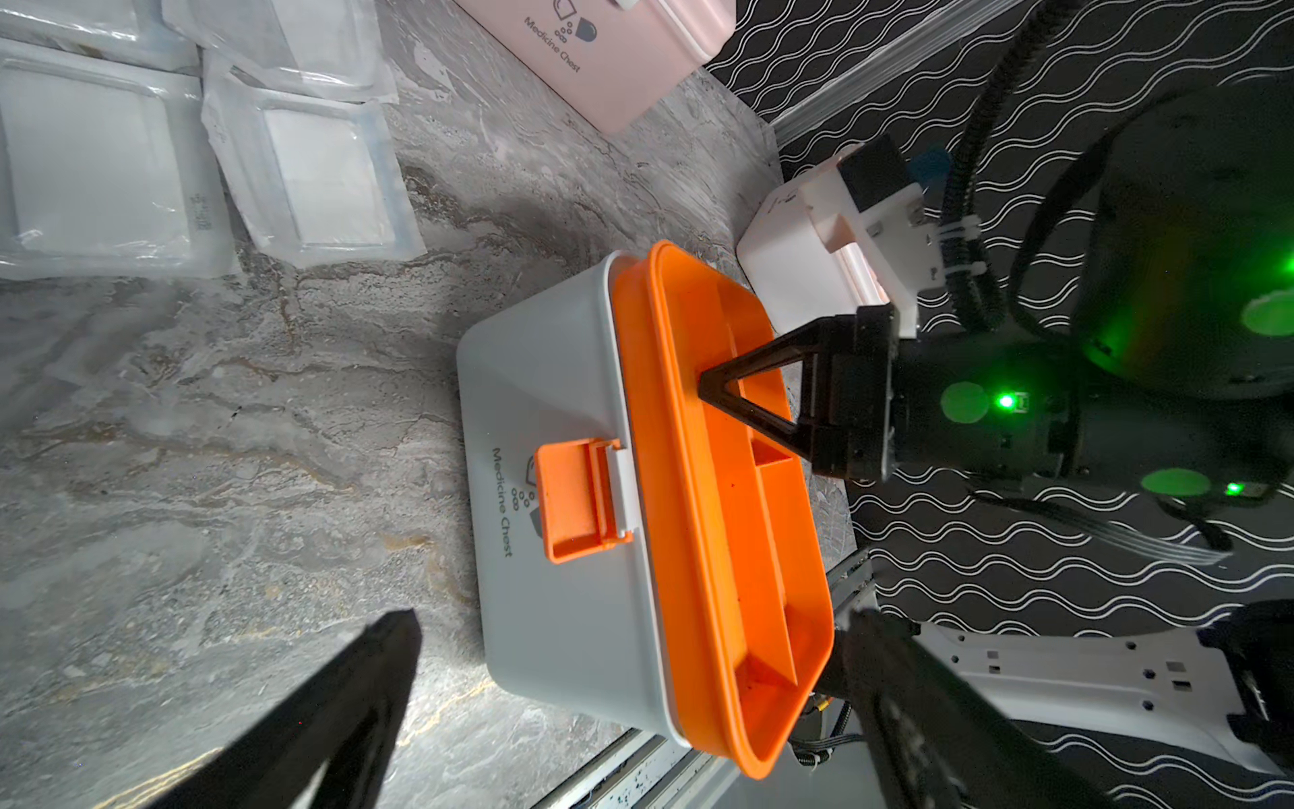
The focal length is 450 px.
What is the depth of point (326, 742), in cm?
7.0
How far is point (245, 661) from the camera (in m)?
0.206
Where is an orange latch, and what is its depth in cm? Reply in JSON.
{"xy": [573, 467], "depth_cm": 19.5}
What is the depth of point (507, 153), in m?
0.374
